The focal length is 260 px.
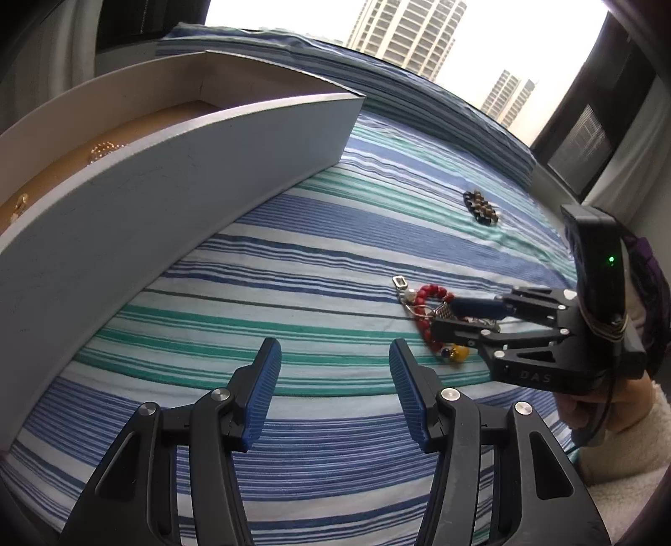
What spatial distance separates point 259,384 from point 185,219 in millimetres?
122

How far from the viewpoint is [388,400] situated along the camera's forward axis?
0.158m

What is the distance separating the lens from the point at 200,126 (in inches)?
4.24

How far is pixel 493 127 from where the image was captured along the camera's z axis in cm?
56.5

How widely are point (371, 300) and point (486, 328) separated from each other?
0.091 m

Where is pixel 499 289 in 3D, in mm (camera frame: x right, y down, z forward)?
(206, 14, 275)

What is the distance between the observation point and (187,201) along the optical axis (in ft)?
0.456

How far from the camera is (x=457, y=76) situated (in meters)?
0.569

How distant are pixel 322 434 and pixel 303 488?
0.036 m

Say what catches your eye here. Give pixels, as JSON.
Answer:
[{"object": "gold chain", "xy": [105, 149]}]

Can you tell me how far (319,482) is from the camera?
0.374ft

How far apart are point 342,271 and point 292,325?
6.5 centimetres

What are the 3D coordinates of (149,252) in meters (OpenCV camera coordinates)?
(-0.116, -0.016, 0.133)

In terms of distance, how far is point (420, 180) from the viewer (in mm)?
367

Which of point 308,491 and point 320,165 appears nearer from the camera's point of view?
point 308,491

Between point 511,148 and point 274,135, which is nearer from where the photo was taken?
point 274,135

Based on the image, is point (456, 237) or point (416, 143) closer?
point (456, 237)

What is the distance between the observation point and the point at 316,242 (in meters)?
0.219
